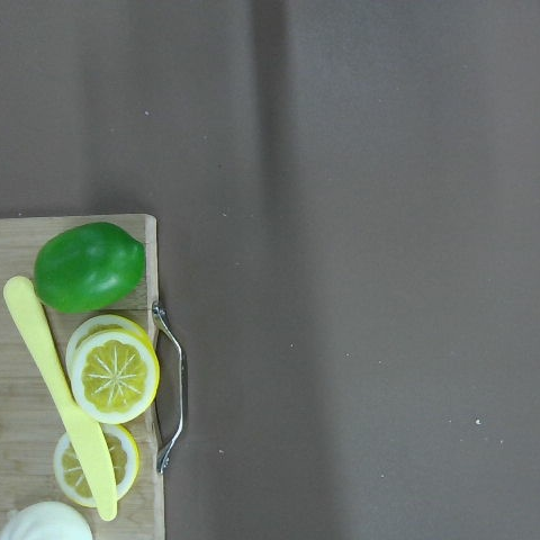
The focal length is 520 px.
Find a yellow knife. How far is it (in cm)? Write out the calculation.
Location: (82, 428)
Opposite edges: (14, 277), (116, 508)
Size in pixels = sqrt((116 - 14)^2 + (508 - 277)^2) = 253 px
Physical size: about 16.9 cm
Depth = focal length * physical size / size in pixels = 520 * 16.9 / 253 = 34.7 cm
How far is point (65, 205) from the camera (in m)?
0.37
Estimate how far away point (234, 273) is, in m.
0.36
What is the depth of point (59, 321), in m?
0.35
